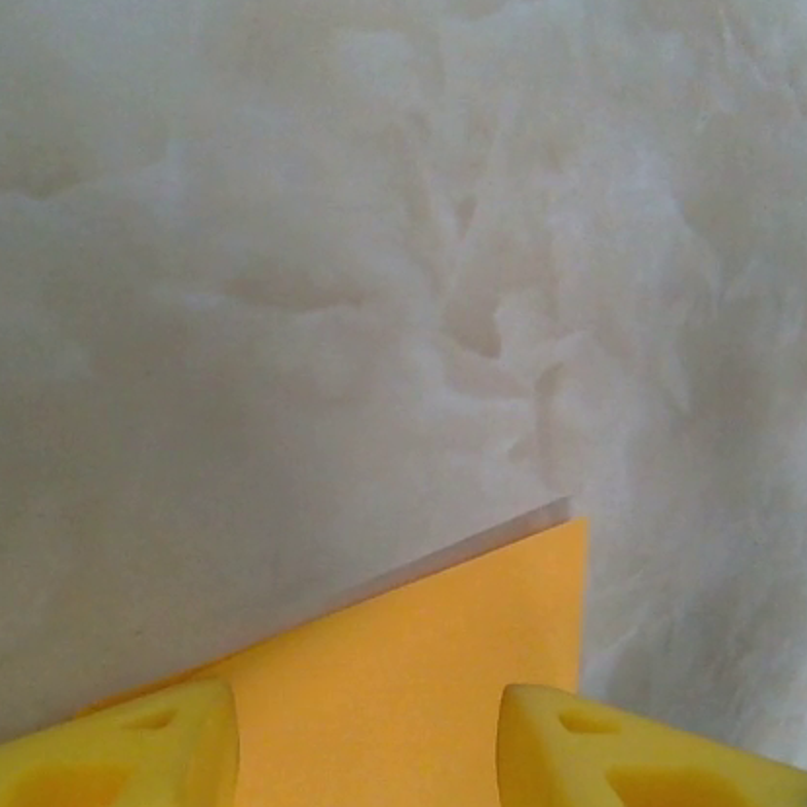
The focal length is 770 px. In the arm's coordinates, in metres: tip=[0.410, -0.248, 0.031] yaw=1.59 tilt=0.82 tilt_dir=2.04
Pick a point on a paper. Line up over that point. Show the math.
Paper: pixel (412, 689)
Going straight down, the gripper lands at: (294, 683)
Error right in the picture ~ 0.023 m
Error up in the picture ~ -0.008 m
Picture right, in the arm's axes = (cos(yaw), sin(yaw)) = (cos(1.59), sin(1.59)) = (-0.019, 1.000)
Picture up, in the arm's axes = (-sin(yaw), cos(yaw)) = (-1.000, -0.019)
Move = error right * picture right + error up * picture up = 0.023 * (-0.019, 1.000) + (-0.008) * (-1.000, -0.019) = (0.008, 0.023) m
Goal = tip + move = (0.410, -0.248) + (0.008, 0.023) = (0.418, -0.225) m
Distance to move = sqrt(0.008**2 + 0.023**2) = 0.024 m
Lined up to begin with (within 0.02 m)? 0.024 >= 0.02, so no
